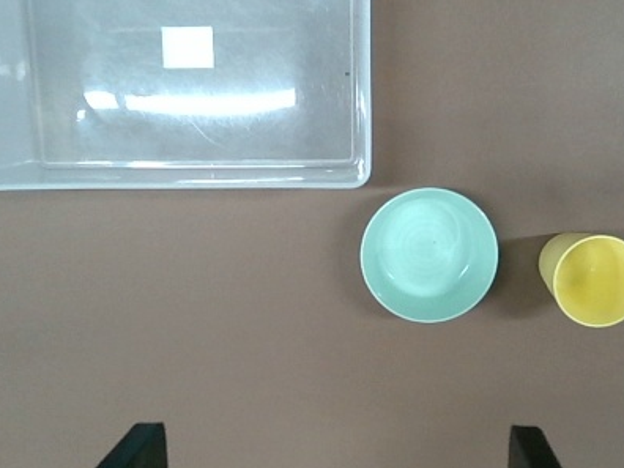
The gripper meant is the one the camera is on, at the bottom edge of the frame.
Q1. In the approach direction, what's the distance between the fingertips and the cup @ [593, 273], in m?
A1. 0.398

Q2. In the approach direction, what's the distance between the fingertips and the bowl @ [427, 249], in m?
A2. 0.413

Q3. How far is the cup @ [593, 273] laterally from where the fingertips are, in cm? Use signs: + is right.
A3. +21.0

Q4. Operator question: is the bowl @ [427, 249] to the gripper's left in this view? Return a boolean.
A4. False

